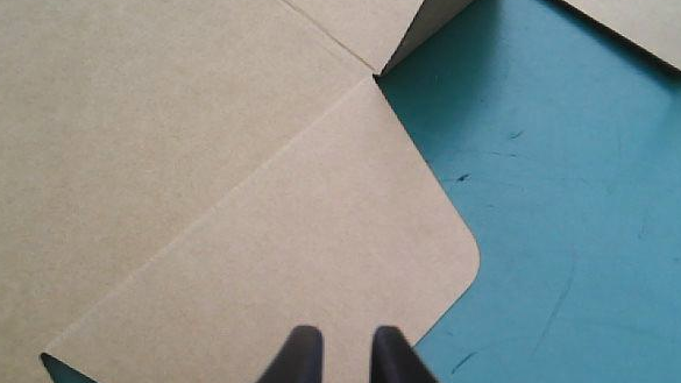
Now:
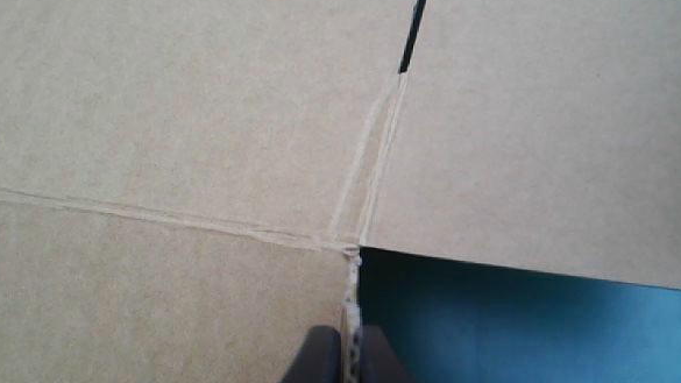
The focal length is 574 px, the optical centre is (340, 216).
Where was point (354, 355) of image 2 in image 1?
on the gripper
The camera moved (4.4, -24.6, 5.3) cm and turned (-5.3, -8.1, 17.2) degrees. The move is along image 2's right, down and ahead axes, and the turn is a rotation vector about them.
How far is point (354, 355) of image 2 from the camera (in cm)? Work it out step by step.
Match in image 1: it moves with the camera, so can't triangulate
Depth by eye: about 10.6 cm
